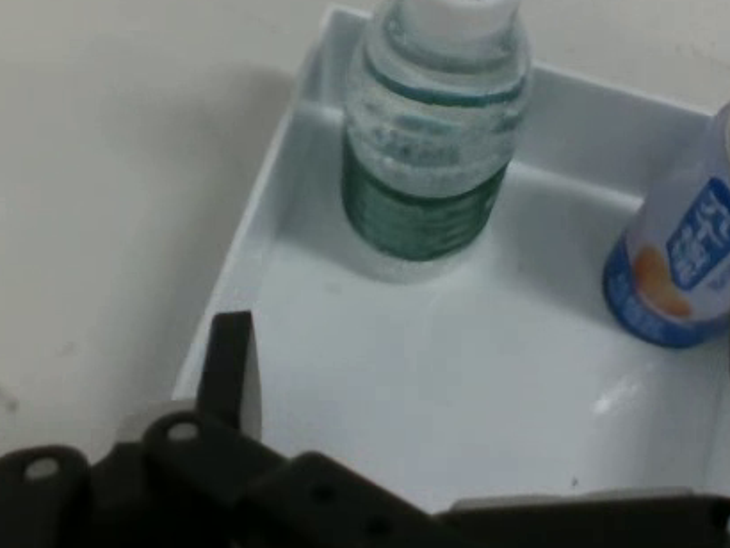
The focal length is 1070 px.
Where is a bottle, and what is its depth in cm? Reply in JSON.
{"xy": [438, 77], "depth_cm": 30.8}
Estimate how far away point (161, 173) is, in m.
0.475
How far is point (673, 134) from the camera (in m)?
0.418
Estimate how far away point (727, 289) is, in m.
0.373
